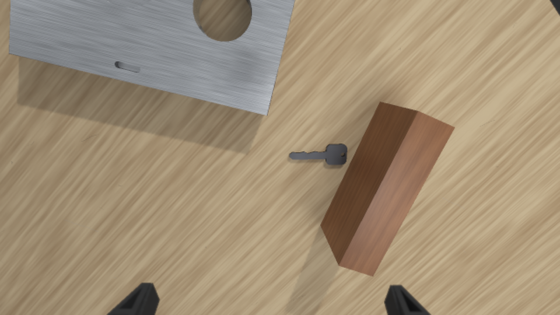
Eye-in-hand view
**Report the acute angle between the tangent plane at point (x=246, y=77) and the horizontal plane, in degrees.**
0

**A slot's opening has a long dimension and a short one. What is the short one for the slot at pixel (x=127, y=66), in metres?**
0.005

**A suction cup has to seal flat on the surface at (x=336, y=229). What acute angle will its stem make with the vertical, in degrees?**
90

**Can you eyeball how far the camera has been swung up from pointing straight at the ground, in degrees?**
17

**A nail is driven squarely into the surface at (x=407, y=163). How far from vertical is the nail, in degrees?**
0

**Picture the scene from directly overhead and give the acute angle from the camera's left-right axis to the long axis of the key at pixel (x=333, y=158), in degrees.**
0

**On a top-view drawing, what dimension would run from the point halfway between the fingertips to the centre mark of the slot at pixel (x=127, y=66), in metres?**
0.124

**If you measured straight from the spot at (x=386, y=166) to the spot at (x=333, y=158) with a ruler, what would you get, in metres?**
0.062

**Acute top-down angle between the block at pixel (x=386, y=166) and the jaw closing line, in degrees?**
68

